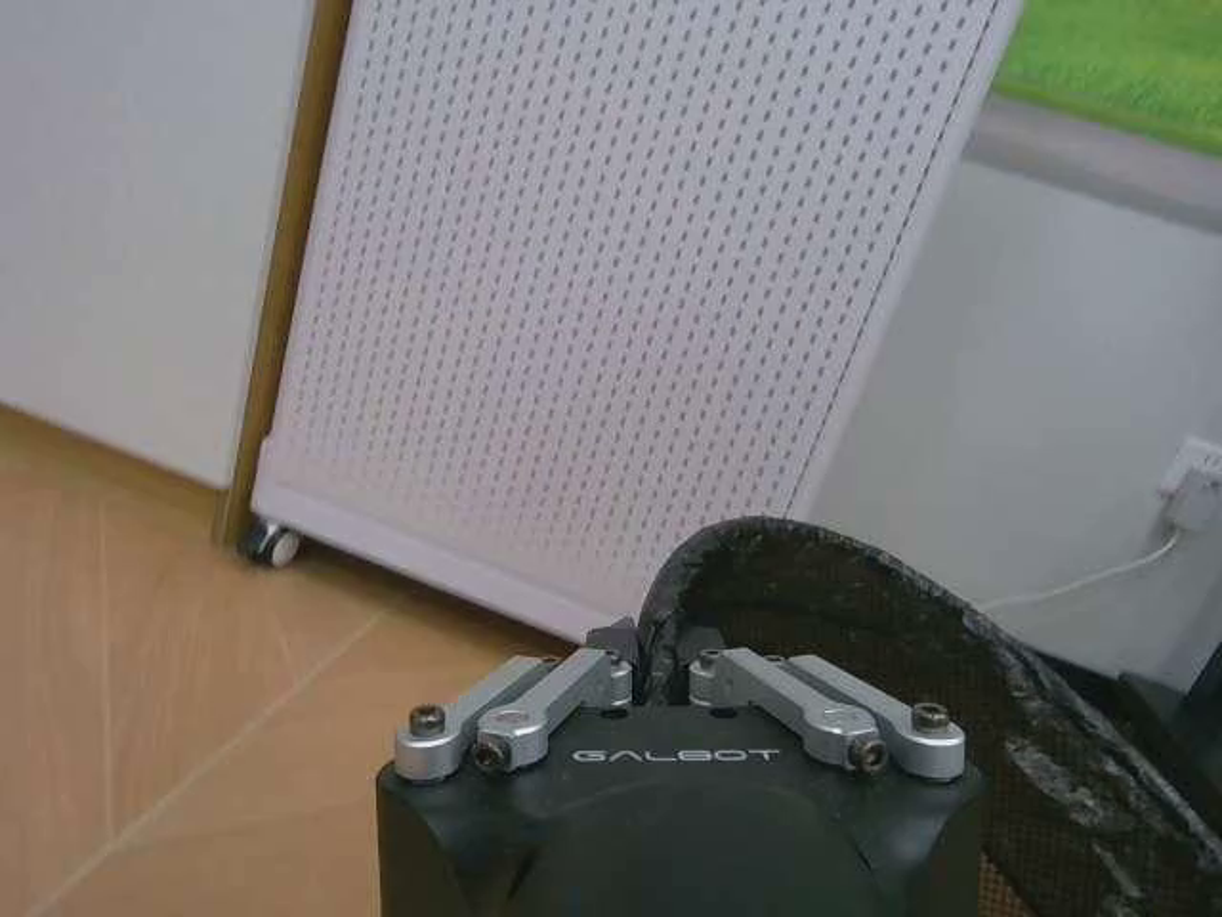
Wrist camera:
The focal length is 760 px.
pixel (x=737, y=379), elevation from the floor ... 14 inches.
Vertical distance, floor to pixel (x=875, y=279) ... 19 inches.
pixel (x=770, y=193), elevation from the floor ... 21 inches.
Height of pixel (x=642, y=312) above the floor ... 15 inches.
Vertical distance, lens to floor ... 18 inches.
